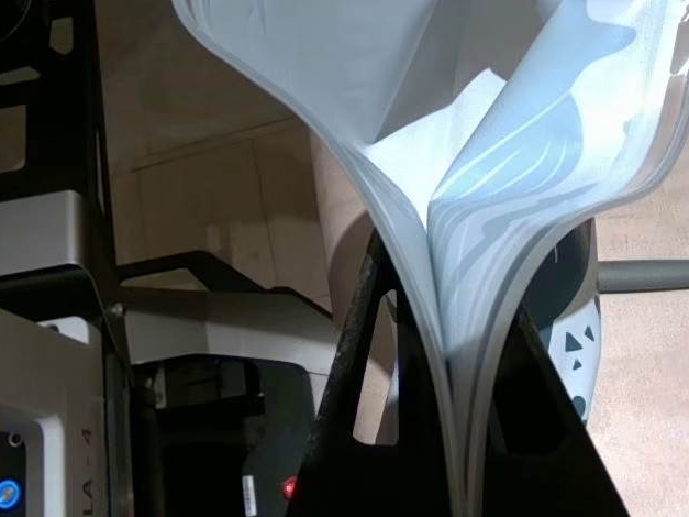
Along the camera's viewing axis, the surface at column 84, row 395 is 41.7 centimeters out.
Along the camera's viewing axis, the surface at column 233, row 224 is 112.9 centimeters out.
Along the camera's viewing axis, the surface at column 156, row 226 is 115.9 centimeters out.
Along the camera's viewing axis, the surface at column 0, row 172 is 48.3 centimeters out.
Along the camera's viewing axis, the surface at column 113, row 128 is 124.3 centimeters out.
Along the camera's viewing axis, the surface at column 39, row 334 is 38.0 centimeters out.
